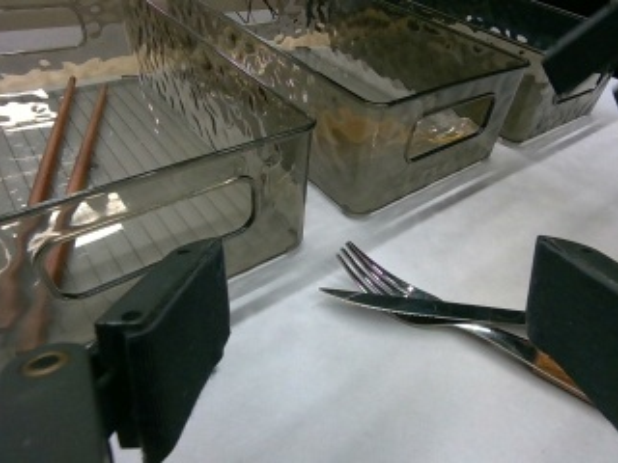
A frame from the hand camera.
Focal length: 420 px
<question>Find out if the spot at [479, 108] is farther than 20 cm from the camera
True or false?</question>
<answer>True</answer>
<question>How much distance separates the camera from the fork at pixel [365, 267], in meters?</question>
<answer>Maybe 0.226 m.</answer>
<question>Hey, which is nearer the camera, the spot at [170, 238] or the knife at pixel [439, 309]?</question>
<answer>The knife at pixel [439, 309], I think.</answer>
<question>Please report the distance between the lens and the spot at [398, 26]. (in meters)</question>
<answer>The camera is 0.357 m from the spot at [398, 26].</answer>
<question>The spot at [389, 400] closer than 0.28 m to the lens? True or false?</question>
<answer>True</answer>
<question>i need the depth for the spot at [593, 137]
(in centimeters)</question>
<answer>The camera is 36.7 cm from the spot at [593, 137].</answer>
